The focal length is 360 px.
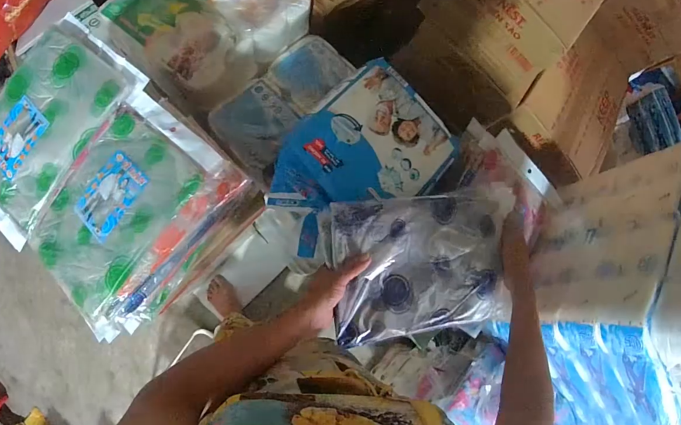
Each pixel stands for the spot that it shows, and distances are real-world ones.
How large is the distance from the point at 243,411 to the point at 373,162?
16.52 inches

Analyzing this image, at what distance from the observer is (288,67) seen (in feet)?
2.789

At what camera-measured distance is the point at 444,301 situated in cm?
53.1

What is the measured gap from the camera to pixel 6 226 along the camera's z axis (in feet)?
1.244

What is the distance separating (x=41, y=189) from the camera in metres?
0.395

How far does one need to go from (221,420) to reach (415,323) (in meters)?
0.351

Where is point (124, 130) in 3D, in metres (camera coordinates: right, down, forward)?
(-0.323, -0.131, 0.465)

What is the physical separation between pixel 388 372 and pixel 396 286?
2.468 feet

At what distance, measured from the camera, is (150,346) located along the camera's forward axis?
109.3 centimetres

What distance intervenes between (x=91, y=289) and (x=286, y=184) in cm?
34.1

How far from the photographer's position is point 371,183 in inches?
22.16

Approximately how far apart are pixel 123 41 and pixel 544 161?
113.5 cm

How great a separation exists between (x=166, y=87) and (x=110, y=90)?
350mm

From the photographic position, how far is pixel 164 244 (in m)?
0.444

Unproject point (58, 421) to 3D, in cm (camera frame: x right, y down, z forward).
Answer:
(-114.3, 87.3, 95.0)

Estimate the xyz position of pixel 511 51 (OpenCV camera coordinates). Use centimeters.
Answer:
(35.4, -32.3, 61.3)

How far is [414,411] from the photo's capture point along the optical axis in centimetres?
26.2

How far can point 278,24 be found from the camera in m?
0.807
